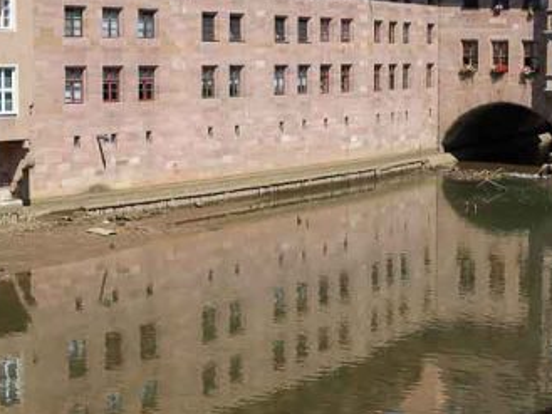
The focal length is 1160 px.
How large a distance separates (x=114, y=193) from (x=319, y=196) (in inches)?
393

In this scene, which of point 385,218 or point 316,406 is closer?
point 316,406

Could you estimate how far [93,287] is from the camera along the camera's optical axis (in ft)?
110

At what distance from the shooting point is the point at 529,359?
2676 centimetres

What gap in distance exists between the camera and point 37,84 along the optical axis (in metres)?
41.8

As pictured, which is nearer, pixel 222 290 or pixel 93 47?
pixel 222 290

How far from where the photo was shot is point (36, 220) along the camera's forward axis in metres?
40.4

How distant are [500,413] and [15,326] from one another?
41.6ft

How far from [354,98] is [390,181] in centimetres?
471

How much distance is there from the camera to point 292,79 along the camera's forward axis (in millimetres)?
53428

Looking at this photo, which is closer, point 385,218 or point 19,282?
point 19,282

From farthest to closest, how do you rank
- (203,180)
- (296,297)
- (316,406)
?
1. (203,180)
2. (296,297)
3. (316,406)

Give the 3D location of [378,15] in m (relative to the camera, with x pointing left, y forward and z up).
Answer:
(-5.19, 58.40, 9.72)

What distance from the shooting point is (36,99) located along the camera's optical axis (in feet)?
137

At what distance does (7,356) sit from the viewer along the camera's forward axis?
89.5 ft

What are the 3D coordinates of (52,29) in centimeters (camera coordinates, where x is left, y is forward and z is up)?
(801, 4216, 641)

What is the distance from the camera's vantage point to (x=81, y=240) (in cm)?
3859

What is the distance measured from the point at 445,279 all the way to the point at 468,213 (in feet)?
40.1

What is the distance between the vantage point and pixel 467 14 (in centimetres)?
6118

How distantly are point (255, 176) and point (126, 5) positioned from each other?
991cm

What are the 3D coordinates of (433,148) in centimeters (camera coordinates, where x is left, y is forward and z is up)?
(-866, 6334, 322)

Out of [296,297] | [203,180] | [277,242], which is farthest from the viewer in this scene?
[203,180]

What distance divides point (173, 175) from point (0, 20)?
11.0 metres
